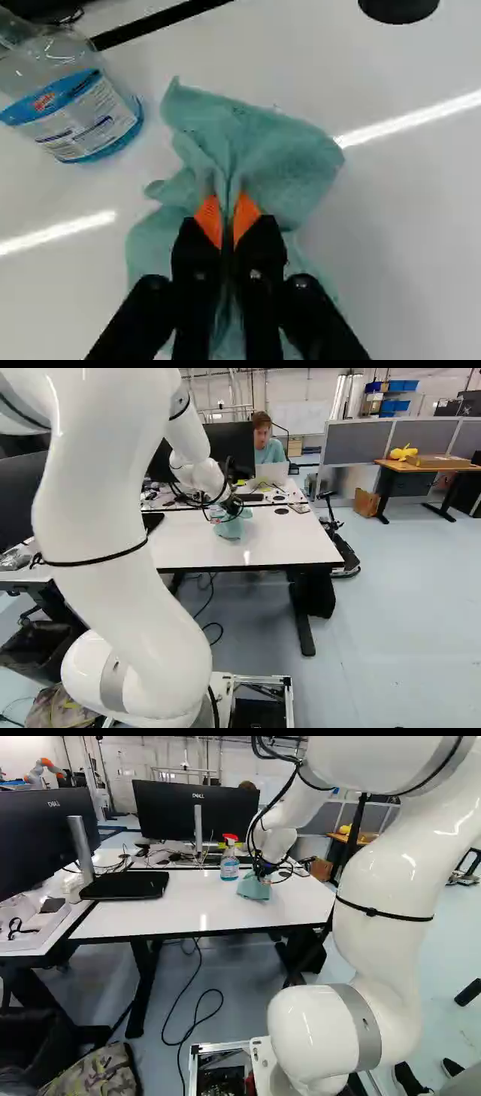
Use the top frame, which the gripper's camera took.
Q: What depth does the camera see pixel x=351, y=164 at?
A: ~0.296 m
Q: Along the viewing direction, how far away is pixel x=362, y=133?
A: ~0.305 m
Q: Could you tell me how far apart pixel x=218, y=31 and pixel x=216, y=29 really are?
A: ~0.005 m
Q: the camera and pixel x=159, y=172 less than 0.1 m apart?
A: No
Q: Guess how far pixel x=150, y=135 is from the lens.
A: ~0.338 m
